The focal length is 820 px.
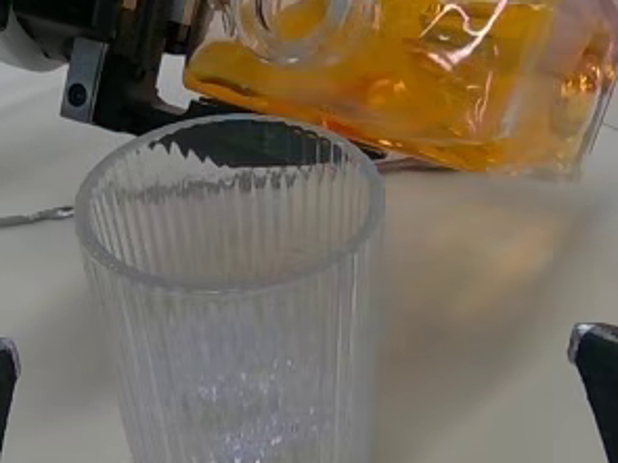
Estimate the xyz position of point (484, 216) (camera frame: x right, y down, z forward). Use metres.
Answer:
(0.066, -0.005, 0.324)

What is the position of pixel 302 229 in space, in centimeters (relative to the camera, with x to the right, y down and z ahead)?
(-0.2, 0.0, 20.6)

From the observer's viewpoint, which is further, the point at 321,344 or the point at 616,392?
the point at 321,344

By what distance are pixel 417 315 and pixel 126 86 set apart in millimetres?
122

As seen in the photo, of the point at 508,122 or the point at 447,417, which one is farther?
the point at 447,417

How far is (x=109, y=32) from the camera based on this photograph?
212 mm

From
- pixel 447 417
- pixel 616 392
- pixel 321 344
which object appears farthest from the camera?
pixel 447 417

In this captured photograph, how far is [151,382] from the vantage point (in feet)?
0.580

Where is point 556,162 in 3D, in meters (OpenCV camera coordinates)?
(0.064, -0.018, 0.225)

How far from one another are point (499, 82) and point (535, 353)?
100mm

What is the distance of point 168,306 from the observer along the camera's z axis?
0.159 metres

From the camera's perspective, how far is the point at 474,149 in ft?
0.682

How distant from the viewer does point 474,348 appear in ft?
0.876

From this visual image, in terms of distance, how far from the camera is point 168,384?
17.4cm

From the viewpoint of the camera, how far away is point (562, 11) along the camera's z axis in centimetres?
20.1

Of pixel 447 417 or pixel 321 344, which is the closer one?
pixel 321 344

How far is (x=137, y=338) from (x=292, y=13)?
0.091 metres

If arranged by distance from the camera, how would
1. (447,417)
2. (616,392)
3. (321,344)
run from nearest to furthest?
(616,392), (321,344), (447,417)

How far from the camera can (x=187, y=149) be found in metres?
0.196

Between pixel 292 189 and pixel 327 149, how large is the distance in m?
0.018

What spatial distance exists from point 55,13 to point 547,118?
12.8cm

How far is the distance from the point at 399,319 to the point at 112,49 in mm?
129

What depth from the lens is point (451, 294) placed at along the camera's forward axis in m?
0.289
